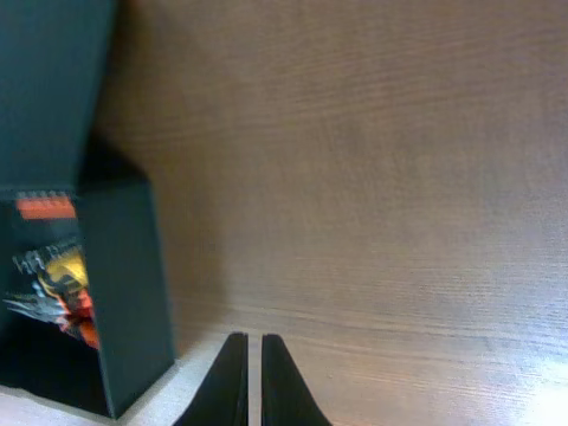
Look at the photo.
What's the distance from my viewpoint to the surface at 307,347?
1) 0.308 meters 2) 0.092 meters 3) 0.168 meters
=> 1)
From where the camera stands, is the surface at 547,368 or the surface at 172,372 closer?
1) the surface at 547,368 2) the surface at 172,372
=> 1)
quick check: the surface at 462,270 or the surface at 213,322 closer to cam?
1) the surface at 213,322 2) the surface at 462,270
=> 2)
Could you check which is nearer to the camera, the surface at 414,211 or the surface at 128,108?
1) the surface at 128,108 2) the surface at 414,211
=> 2)
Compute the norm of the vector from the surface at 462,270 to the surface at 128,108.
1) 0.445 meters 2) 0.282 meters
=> 2)
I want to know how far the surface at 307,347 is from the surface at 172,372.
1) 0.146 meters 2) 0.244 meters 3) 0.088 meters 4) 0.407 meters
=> 1)
